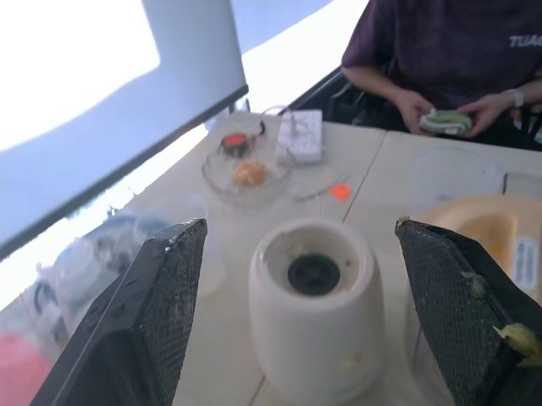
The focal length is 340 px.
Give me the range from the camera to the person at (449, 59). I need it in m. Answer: Measured from the camera, the person at (449, 59) is 0.826 meters away.
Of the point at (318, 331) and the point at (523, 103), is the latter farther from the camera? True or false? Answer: True.
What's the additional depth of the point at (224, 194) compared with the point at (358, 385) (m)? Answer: The camera's distance to the point at (224, 194) is greater than its distance to the point at (358, 385) by 0.270 meters.
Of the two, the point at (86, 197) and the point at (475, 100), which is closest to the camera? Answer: Weighing the point at (86, 197) against the point at (475, 100) for camera distance, the nearer is the point at (86, 197).
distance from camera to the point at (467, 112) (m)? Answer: The distance between the lens and the point at (467, 112) is 0.828 meters.
